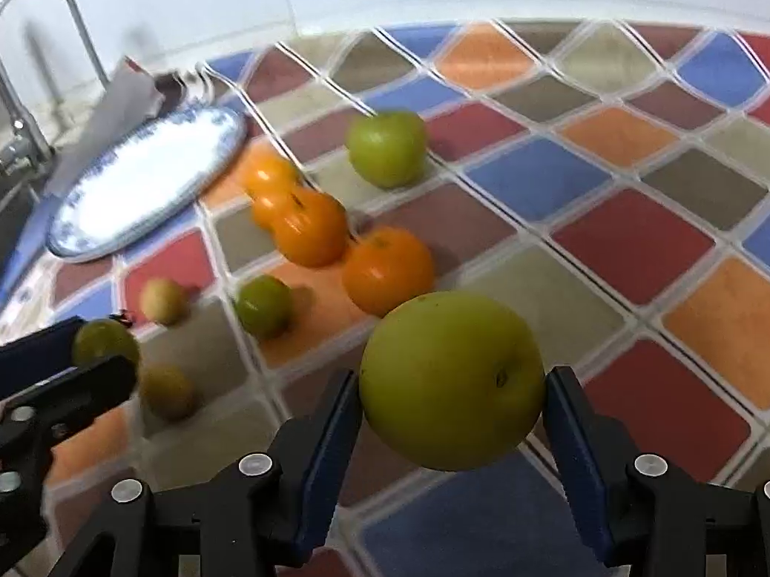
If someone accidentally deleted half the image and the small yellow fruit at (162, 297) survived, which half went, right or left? right
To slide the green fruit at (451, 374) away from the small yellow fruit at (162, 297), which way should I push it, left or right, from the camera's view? right
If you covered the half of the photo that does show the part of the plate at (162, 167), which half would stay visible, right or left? right
